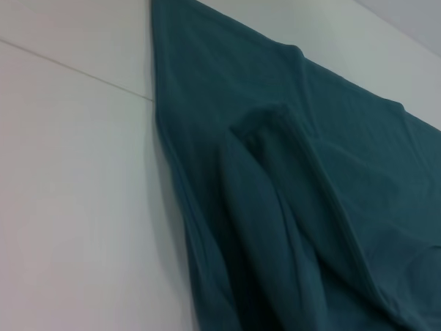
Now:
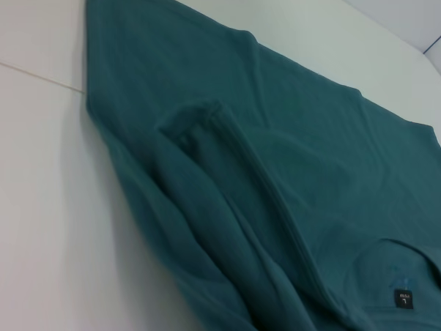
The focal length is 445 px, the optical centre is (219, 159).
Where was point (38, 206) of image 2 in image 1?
[125, 200]
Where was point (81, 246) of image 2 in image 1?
[163, 238]
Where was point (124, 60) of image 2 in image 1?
[187, 71]
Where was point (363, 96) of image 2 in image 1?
[405, 110]
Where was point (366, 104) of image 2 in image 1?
[409, 118]
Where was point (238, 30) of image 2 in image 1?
[286, 44]
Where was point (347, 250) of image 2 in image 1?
[399, 256]
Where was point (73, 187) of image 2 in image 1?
[153, 185]
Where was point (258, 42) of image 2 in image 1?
[304, 56]
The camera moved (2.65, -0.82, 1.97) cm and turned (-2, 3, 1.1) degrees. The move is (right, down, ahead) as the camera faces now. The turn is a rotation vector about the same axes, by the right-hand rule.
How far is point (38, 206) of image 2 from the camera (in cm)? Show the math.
Same point in image 1: (125, 200)
Lens distortion: small
Corrected for the turn = (125, 200) rotated by (2, -3, -1.1) degrees = (101, 187)
Parallax in x = 101 − 38 = 63 px
Pixels from centre = 101 − 219 = -118 px
Depth = (focal length × move right − pixels from centre × move ahead) / parallax = (445 × 2.65 − (-118) × 1.97) / 63 = (1179.25 − (-232.46)) / 63 = 1411.71 / 63 = 22.4 cm
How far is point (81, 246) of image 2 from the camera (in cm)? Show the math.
Same point in image 1: (163, 238)
Lens distortion: small
Corrected for the turn = (163, 238) rotated by (2, -3, -1.1) degrees = (141, 224)
Parallax in x = 141 − 81 = 60 px
Pixels from centre = 141 − 219 = -78 px
Depth = (focal length × move right − pixels from centre × move ahead) / parallax = (445 × 2.65 − (-78) × 1.97) / 60 = (1179.25 − (-153.66)) / 60 = 1332.91 / 60 = 22.2 cm
